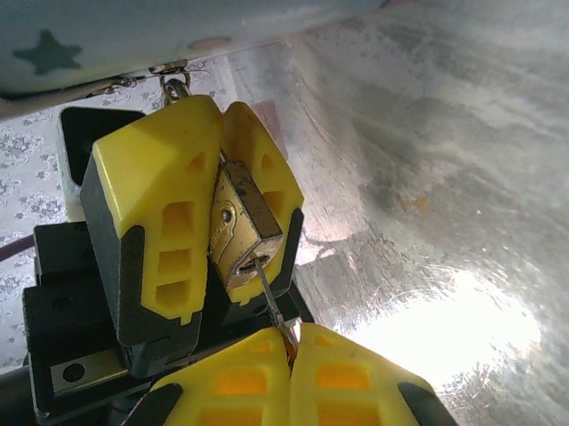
Prompt: If you measured straight from the spot at pixel <31, 342> to the spot at pixel <147, 364> with a ruler, what would you get in centimetres?
Response: 4.0

Prompt: the spot at pixel <31, 342> further than 9 cm from cam
Yes or no?
Response: Yes.

Prompt: Can you estimate how far the spot at pixel <384, 88> is from the spot at pixel <16, 232> in centimetres?
Response: 74.5

Prompt: How far off is the spot at pixel <384, 88> from whoever took this picture in centimetres?
Response: 7.2

Prompt: I need to know: is the spot at pixel <16, 232> nearer the camera than the spot at pixel <400, 107> is? Yes or no?
Response: No.

